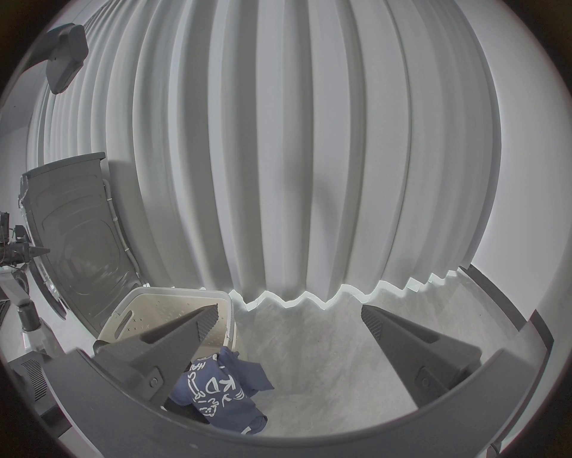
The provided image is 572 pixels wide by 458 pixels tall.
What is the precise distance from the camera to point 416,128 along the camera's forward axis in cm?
45.6

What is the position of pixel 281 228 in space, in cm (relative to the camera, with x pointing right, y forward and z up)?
(-1.8, 60.2, 0.2)

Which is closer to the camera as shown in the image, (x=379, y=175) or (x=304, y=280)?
(x=379, y=175)

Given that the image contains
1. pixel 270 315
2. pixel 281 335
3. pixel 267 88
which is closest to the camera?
pixel 267 88

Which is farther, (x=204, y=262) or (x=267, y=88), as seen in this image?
(x=204, y=262)

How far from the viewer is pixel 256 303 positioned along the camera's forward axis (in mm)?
760

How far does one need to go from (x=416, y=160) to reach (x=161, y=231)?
1179 mm

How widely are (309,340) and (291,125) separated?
825 mm

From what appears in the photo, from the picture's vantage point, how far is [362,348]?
1.658 feet

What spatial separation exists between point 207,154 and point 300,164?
360 millimetres

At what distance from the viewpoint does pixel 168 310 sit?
1.346ft

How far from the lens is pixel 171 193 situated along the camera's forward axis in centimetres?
59.4

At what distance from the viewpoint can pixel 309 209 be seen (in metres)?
0.622

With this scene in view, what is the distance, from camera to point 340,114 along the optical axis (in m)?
0.431

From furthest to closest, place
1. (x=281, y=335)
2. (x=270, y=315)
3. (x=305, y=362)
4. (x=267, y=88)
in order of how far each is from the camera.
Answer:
(x=270, y=315) > (x=281, y=335) > (x=305, y=362) > (x=267, y=88)

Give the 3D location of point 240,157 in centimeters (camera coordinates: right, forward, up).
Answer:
(-16.1, 50.7, 25.1)

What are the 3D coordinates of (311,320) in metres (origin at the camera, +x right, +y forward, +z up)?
(0.118, 0.660, -0.432)

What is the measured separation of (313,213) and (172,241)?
2.206ft

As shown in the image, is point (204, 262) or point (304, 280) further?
point (304, 280)

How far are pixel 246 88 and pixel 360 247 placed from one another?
804 millimetres

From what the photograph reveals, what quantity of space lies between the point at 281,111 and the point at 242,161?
215 millimetres

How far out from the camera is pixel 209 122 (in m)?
0.468

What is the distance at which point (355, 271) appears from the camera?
74.3cm
